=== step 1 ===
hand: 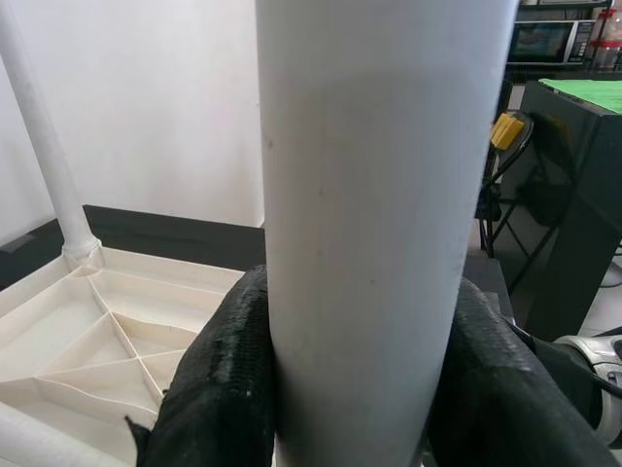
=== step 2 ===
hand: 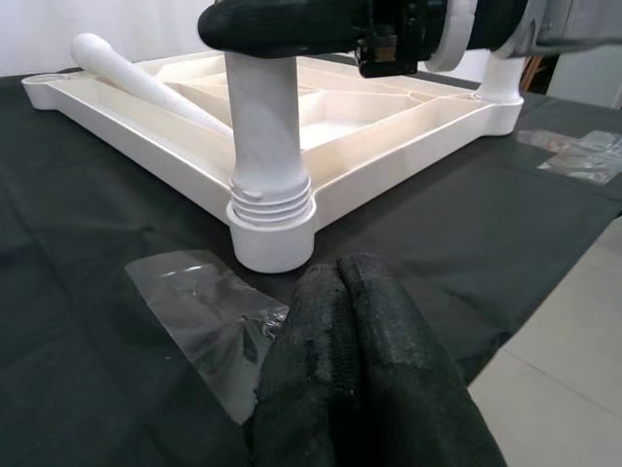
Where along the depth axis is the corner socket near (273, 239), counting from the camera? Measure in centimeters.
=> 23.8
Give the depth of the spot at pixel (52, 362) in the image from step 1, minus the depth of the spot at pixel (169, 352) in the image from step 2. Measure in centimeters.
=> 18.9
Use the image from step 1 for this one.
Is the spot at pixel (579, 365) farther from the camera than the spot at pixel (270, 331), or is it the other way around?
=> spot at pixel (579, 365)
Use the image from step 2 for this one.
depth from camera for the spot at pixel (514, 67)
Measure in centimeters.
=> 41.3
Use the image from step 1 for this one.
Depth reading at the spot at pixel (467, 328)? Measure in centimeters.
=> 6.5
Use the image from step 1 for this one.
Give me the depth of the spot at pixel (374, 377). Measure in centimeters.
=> 5.7
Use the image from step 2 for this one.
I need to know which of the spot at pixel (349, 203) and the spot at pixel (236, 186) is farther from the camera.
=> spot at pixel (349, 203)
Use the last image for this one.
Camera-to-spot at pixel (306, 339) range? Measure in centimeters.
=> 6.7
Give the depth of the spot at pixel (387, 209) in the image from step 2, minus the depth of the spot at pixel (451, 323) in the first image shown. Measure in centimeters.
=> 25.9
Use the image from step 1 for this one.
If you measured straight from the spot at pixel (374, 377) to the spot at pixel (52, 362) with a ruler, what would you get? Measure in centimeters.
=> 43.9
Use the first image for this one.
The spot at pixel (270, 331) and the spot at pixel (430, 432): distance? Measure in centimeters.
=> 3.4
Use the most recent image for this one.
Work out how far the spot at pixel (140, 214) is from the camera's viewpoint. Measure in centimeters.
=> 31.6
